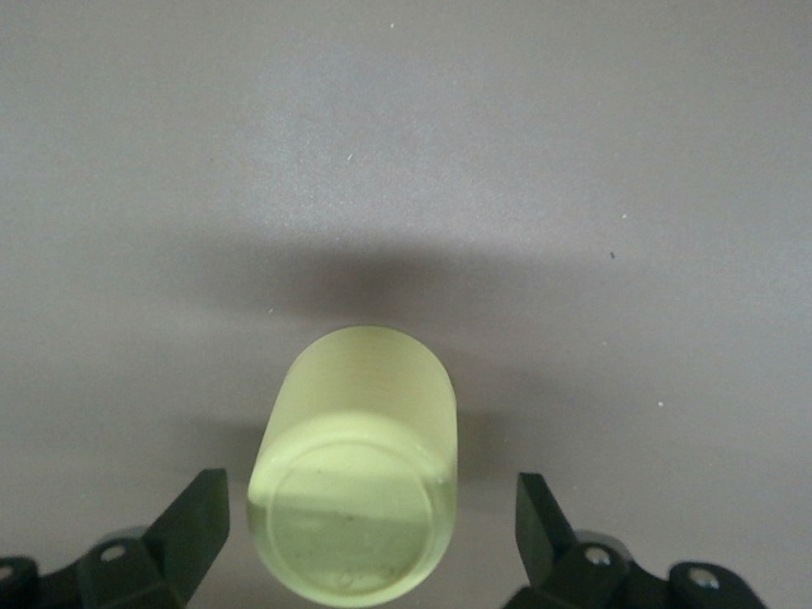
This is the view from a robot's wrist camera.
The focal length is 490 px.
[request] Lining up with the cup at pixel column 355, row 463 — what's the left/right and up/down move for the gripper?
[reply] left by 0.3 centimeters, up by 2.4 centimeters
